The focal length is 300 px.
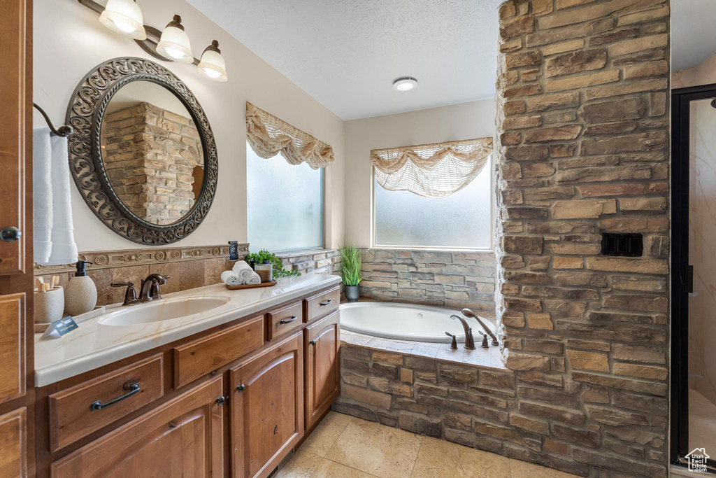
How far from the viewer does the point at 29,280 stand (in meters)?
0.73

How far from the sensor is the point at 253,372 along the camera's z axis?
1.37m

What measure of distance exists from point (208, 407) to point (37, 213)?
86cm

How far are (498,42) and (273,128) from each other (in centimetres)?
166

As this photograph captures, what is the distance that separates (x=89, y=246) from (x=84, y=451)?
0.85 meters

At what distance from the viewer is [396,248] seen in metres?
3.40

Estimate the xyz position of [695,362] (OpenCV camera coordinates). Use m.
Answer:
(1.91, 0.70, 1.70)

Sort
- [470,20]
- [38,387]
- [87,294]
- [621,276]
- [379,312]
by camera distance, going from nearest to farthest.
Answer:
[38,387] < [87,294] < [621,276] < [470,20] < [379,312]

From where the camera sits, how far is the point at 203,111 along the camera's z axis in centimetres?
180

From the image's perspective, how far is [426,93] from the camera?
2.87 meters

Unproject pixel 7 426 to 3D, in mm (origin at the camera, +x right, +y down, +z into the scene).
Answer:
(-784, 419, 670)

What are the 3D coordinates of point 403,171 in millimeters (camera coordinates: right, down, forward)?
(502, -755, 3338)

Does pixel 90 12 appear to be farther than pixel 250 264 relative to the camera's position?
No

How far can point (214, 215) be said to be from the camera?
189cm

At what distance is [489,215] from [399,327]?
148 cm

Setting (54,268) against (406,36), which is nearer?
(54,268)

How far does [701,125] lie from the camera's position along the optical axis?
158 centimetres

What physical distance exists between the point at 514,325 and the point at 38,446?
1.96 metres

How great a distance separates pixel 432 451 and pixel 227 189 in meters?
2.07

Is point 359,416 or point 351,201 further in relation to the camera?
point 351,201

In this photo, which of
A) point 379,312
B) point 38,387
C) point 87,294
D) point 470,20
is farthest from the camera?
point 379,312

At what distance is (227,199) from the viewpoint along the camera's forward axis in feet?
6.54

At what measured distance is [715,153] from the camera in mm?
1647
